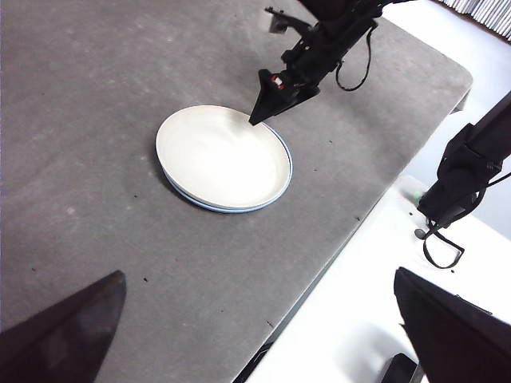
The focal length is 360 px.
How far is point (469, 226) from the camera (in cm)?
59.8
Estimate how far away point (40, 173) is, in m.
0.486
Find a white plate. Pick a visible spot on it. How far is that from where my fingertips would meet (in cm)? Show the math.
Where the fingertips would meet: at (264, 279), depth ≈ 12.3 cm
White plate: at (229, 165), depth ≈ 55.5 cm
Forward = object depth - fingertip depth = 55.5 - 12.3 = 43.2 cm
Right of the fingertips ≈ -5.0 cm
Down from the fingertips ≈ -7.0 cm
Straight-line distance = √(forward² + right² + down²) = √(43.2² + (-5.0)² + (-7.0)²) = 44.0 cm
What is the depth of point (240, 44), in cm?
76.2
